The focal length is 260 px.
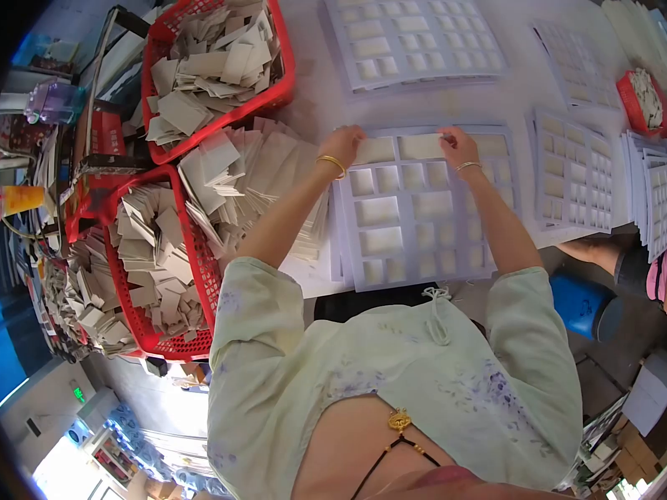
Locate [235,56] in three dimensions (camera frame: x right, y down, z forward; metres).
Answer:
(-0.234, -0.438, 0.429)

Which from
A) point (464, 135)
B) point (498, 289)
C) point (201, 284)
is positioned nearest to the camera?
point (498, 289)

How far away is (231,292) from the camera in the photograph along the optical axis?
293 mm

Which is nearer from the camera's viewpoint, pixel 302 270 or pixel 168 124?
pixel 168 124

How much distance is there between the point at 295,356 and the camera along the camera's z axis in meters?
0.279

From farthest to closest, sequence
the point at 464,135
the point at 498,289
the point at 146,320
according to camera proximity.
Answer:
the point at 146,320 > the point at 464,135 > the point at 498,289

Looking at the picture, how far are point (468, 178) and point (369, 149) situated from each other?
0.205 metres

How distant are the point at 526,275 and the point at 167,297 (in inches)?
32.84

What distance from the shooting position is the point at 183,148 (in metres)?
0.452

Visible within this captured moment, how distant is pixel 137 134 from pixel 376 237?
79.1 centimetres

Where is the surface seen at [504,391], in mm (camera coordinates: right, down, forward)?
(173, 148, 191)

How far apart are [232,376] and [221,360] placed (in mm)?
26

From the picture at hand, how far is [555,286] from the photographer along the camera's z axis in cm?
106.7

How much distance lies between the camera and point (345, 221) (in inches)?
21.69

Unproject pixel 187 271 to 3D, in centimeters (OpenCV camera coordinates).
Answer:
(-39.2, 5.7, 60.6)

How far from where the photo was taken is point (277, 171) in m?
0.514

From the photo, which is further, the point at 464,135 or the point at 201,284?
the point at 201,284

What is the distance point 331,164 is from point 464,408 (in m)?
0.409

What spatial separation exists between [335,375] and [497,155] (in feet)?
1.881

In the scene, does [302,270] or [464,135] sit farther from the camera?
[302,270]

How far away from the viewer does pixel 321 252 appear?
2.059ft

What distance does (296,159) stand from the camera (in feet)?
1.732

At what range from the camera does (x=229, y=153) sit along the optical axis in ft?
1.355
